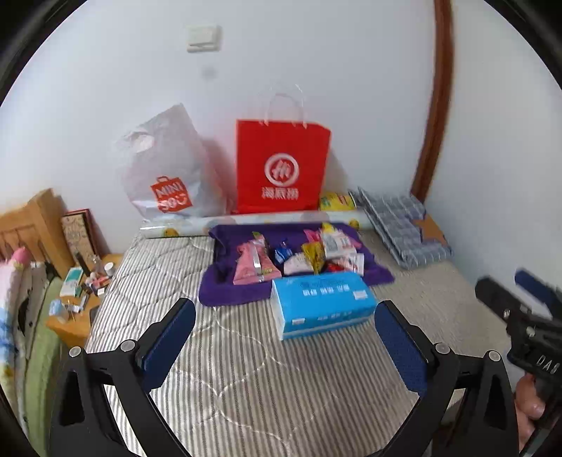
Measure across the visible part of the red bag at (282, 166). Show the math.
Actual size ~ 22.5 cm
Endpoints: (236, 166), (325, 166)
Size in the image = 325 - 236 = 89 px
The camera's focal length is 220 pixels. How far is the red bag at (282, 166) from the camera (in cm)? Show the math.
Depth = focal length * actual size / size in the image = 220 * 22.5 / 89 = 55.6 cm
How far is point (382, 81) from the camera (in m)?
0.506
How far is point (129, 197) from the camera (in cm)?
44.9
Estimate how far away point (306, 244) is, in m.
0.438
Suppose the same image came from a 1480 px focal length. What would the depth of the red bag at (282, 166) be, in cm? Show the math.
Depth = focal length * actual size / size in the image = 1480 * 22.5 / 89 = 374.2 cm
